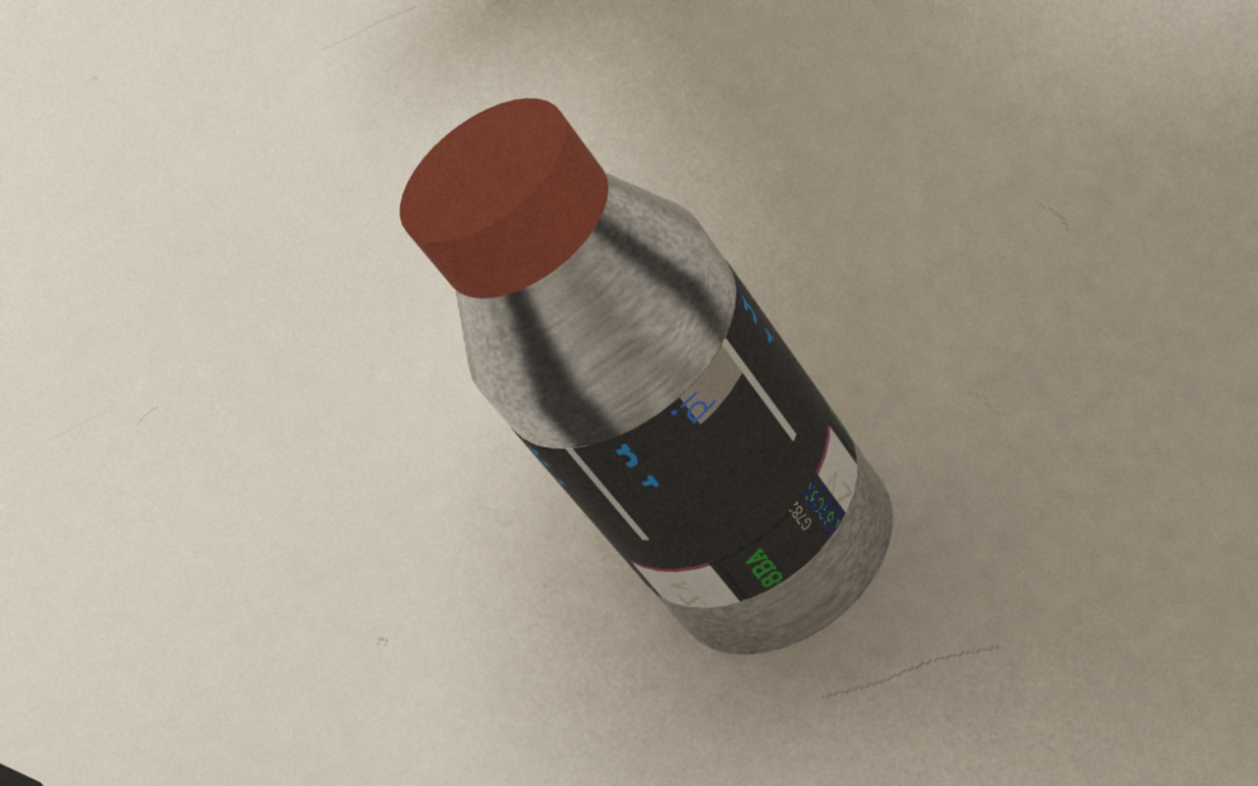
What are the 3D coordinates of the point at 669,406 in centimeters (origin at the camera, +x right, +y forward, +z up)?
(0.6, 33.5, -0.2)

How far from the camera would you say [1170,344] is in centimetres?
37.3

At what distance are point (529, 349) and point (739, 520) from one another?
0.160 feet

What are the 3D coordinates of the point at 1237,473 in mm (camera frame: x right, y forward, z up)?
(99, 348, -13)

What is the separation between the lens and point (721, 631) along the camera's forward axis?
0.373m

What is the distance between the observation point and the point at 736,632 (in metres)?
0.372

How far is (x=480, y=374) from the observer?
0.342m

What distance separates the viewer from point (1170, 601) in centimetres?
33.8

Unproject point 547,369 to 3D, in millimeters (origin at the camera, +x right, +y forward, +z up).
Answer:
(-13, 330, 4)

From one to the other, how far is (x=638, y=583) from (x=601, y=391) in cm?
8.2

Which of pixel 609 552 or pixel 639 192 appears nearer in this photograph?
pixel 639 192

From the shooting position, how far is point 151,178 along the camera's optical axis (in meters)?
0.613

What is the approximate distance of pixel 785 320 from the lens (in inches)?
16.92

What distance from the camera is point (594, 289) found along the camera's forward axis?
32.6 centimetres

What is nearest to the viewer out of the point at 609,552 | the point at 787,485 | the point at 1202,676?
the point at 1202,676

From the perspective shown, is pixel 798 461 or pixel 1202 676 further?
pixel 798 461

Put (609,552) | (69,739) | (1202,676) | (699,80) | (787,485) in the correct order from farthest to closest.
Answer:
(699,80) → (69,739) → (609,552) → (787,485) → (1202,676)

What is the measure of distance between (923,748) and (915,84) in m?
0.168

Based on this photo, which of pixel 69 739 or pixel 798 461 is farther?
pixel 69 739

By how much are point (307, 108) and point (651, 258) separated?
28.4 centimetres

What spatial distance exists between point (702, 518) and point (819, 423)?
27 mm

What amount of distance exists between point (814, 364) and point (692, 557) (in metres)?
0.073

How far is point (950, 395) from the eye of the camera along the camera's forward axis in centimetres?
39.2
